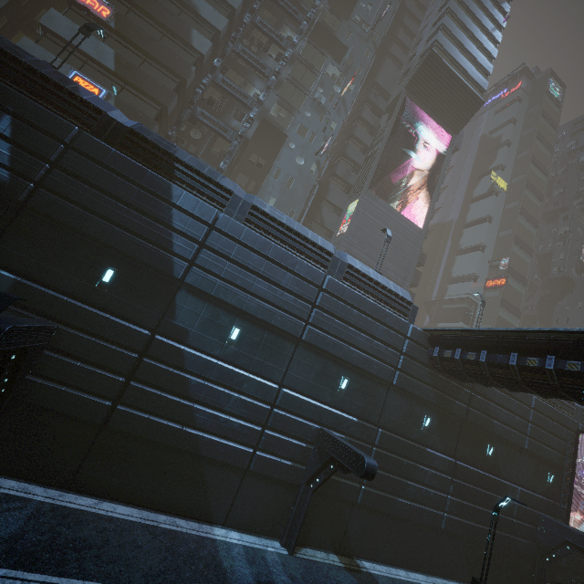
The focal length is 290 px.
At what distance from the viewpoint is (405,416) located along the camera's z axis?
16.2m

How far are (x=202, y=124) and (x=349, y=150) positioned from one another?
16937 millimetres

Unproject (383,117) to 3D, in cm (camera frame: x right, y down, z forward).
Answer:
(1139, -2171, 3628)

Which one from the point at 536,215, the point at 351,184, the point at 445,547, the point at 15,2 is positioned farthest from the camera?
the point at 536,215

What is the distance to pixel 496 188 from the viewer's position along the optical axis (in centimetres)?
5375

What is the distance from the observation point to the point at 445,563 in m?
16.2

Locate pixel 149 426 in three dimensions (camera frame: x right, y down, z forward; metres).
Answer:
(-5.47, 5.15, 11.18)

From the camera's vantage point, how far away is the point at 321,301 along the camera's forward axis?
48.2ft

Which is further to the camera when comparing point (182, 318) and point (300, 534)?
point (300, 534)

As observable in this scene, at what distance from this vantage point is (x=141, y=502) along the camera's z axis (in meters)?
11.0

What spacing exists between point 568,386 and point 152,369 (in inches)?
634

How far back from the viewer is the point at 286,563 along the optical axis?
11.4 m

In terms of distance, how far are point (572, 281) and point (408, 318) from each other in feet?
188

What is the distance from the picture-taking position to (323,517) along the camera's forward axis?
45.0 feet

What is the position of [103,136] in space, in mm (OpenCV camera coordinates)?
(-7774, -6419, 12047)

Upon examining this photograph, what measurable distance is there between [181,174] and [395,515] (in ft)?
64.9

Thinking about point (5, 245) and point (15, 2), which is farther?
point (15, 2)

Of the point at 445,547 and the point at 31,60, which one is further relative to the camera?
the point at 445,547

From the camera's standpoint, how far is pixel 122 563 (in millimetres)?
8250

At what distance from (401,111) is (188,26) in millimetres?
46554

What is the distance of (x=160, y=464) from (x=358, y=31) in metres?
46.4

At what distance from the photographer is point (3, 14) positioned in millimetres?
20422

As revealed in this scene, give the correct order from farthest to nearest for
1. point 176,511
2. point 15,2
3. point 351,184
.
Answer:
1. point 351,184
2. point 15,2
3. point 176,511
